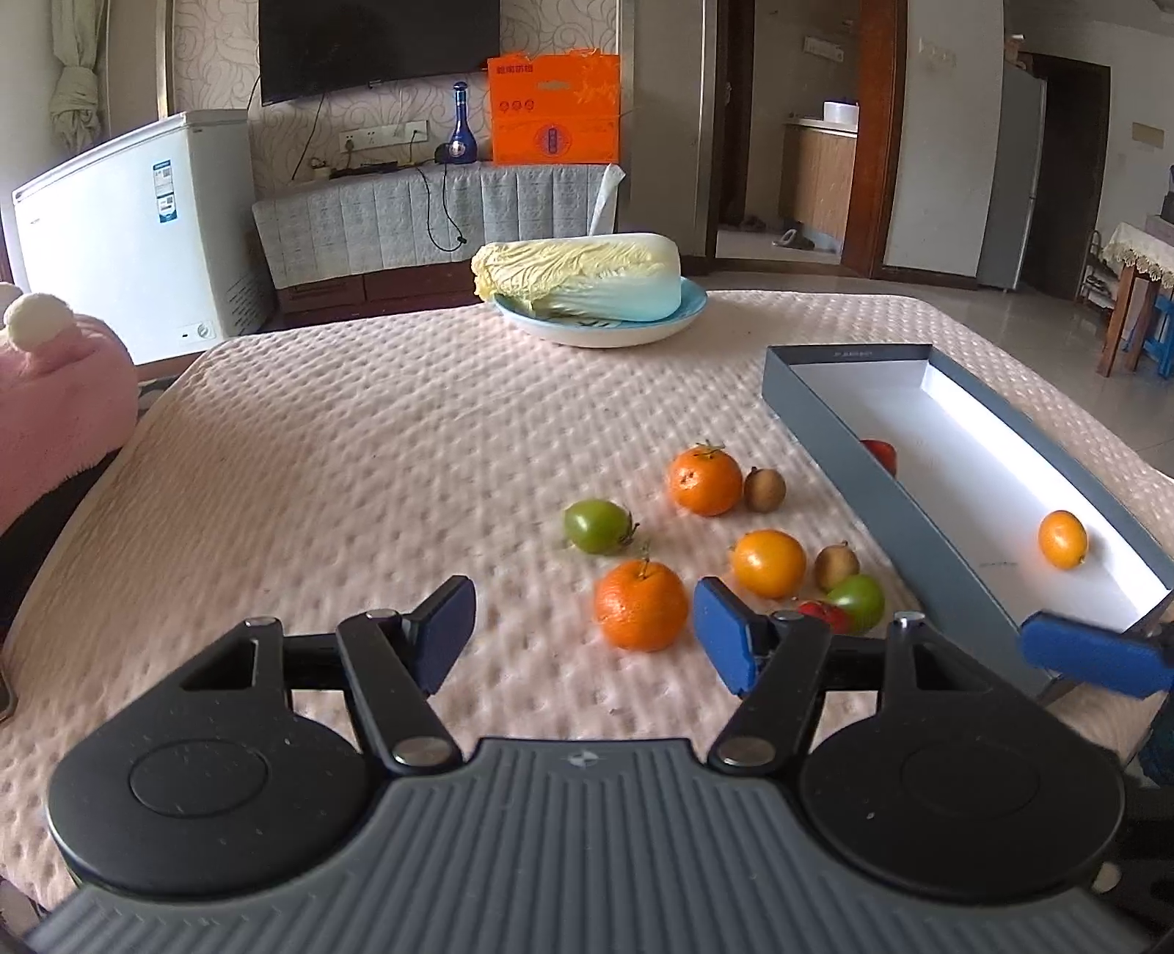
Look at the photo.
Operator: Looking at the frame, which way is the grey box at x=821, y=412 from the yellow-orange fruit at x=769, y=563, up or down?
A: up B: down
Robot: A
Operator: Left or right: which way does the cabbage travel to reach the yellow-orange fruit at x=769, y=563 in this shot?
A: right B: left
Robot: A
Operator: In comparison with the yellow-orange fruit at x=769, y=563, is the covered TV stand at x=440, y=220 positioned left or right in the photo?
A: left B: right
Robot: A
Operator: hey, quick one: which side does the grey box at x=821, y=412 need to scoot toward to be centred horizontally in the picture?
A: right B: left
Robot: B
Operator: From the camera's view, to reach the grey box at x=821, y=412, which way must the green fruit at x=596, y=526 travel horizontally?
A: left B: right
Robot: B
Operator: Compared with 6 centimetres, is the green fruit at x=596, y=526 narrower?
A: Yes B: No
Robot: A
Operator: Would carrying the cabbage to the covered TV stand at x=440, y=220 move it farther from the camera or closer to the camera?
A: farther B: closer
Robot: A
